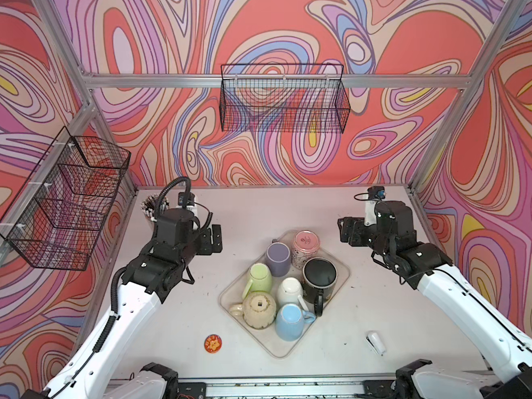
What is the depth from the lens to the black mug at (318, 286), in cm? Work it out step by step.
Opposite edges: (302, 282), (334, 289)
Physical size ≈ 9.2 cm
Size in the image = √((334 - 302)² + (289 - 282)²) = 33 px
Focal length ≈ 300 px
Distance = focal length × physical size / size in the image = 300 × 9.2 / 33 = 83.6 cm
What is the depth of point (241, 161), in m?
1.179
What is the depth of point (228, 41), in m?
0.850
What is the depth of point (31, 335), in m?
0.723
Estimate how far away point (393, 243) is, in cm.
57.8
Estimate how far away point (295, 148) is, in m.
1.142
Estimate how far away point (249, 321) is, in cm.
82.1
